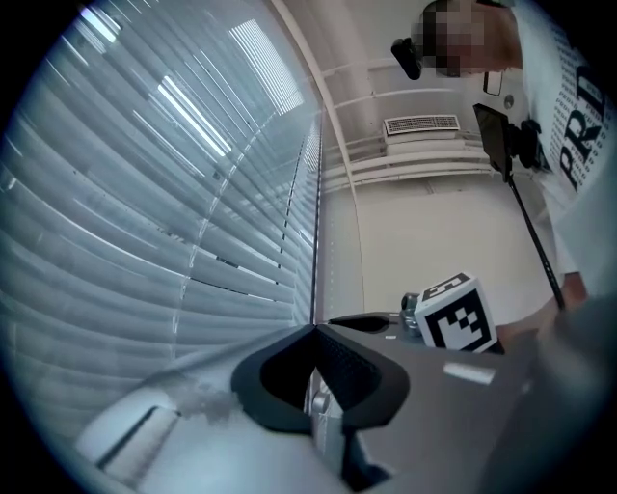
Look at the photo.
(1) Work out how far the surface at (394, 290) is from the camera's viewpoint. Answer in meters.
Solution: Its depth is about 1.308 meters.
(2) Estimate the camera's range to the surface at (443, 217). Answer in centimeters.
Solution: The surface at (443, 217) sits about 143.3 centimeters away.
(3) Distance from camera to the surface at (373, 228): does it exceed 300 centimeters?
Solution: No
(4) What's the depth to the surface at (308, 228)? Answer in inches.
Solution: The depth is 10.3 inches.
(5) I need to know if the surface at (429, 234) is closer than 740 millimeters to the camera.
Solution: No
